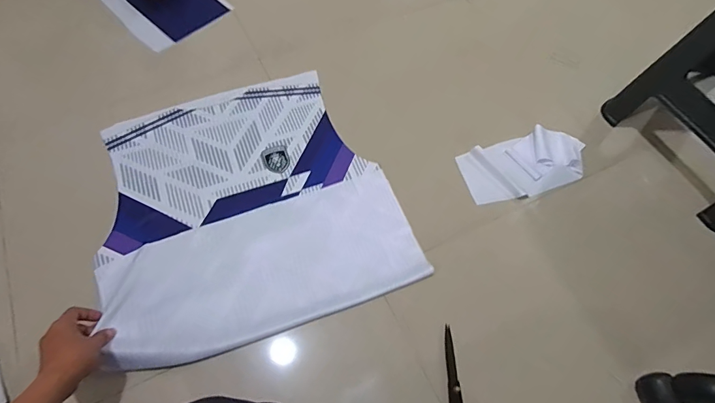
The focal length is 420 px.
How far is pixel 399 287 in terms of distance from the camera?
769 millimetres

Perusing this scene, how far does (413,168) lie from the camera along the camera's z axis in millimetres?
895

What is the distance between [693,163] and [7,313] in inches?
53.08

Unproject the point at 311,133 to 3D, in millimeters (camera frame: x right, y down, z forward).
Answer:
(-103, -150, 915)

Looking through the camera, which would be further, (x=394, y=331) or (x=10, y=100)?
(x=10, y=100)

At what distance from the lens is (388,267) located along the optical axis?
0.785 metres

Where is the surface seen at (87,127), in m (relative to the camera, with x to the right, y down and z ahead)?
(-0.852, -0.233, 1.273)

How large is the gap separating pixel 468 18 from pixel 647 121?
0.483 m

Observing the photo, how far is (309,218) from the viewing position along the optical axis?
32.10 inches

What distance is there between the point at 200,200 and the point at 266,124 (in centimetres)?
22.5

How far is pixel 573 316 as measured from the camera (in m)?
0.808

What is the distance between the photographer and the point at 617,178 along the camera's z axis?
91.2cm

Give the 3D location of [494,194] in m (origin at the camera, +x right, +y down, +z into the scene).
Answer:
(0.278, -0.013, 0.868)

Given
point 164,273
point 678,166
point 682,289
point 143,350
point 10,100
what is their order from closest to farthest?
point 143,350 < point 164,273 < point 682,289 < point 678,166 < point 10,100

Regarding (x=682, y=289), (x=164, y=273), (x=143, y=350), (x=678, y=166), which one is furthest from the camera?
(x=678, y=166)

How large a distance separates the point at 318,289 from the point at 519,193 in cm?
45.5

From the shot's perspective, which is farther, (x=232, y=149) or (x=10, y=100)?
(x=10, y=100)

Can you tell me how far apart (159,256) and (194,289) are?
0.314 ft

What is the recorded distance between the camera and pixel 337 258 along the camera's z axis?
2.577ft

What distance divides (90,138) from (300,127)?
792mm

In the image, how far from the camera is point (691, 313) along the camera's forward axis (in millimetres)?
801

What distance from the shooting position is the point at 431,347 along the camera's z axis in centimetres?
72.4
